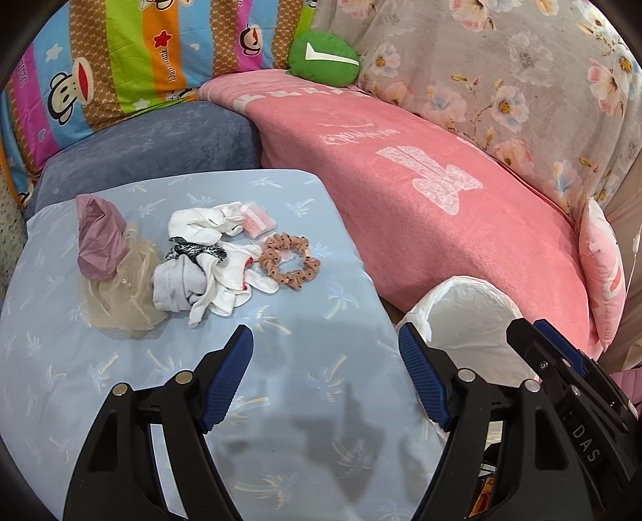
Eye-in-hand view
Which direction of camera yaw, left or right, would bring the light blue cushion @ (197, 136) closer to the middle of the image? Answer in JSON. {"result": "left"}
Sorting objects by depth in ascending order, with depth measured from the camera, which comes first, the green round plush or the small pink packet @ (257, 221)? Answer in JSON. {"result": "the small pink packet"}
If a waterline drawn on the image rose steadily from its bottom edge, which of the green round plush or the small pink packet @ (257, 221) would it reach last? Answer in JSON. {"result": "the green round plush"}
